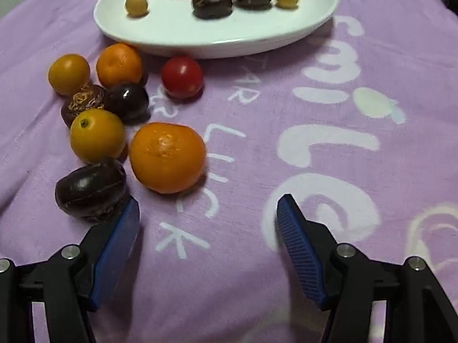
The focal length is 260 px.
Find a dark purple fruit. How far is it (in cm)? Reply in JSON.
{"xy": [89, 194], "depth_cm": 11.4}
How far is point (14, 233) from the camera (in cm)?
12.6
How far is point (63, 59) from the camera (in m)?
0.188
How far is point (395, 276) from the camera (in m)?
0.061
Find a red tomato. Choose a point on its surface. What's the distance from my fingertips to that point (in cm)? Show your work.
Where the fingertips would meet: pixel (212, 205), depth ≈ 12.9 cm
Red tomato: pixel (181, 73), depth ≈ 17.1 cm
Ahead = object depth − fingertip depth = 17.1 − 12.9 = 4.2 cm
Right of the fingertips ≈ -2.0 cm
Down from the fingertips ≈ -7.7 cm
Total distance = √(ahead² + right² + down²) = √(4.2² + (-2.0)² + (-7.7)²) = 9.0 cm
